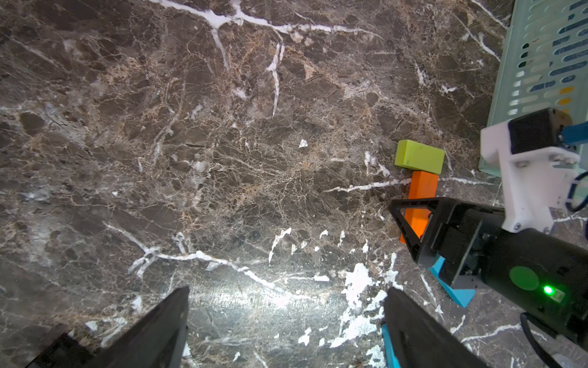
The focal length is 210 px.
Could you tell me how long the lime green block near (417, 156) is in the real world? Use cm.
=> about 6.3cm
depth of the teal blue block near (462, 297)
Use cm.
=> about 28.9cm
